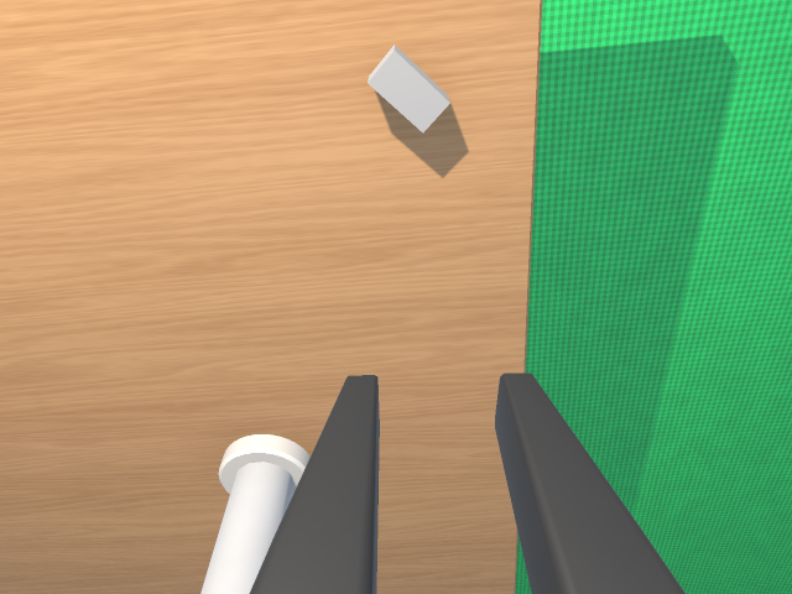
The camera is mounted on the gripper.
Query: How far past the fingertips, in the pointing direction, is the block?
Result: Close to 252 mm.
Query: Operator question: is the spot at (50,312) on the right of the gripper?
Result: no
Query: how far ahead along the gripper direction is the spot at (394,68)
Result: 252 mm.
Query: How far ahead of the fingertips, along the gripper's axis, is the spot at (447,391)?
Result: 275 mm forward.
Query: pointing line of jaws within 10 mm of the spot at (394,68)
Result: no
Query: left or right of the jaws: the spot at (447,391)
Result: That's right.
